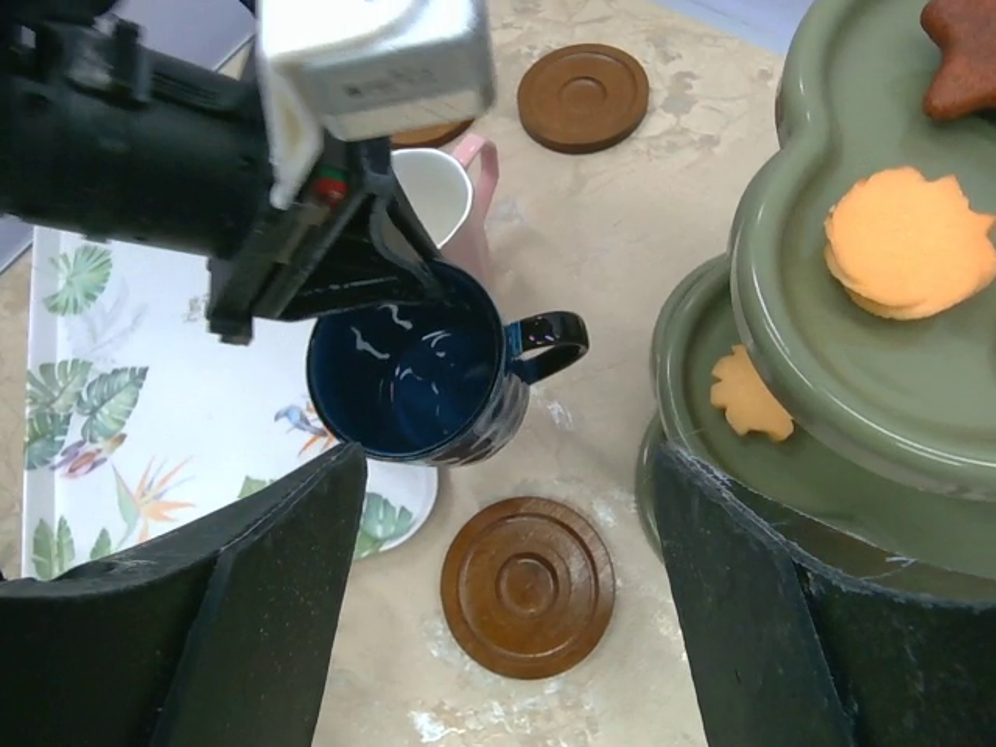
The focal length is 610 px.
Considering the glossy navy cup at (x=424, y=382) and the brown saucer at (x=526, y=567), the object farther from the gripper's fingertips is the brown saucer.
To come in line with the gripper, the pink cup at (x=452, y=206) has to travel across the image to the right.
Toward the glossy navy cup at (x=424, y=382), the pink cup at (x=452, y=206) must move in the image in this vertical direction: down.
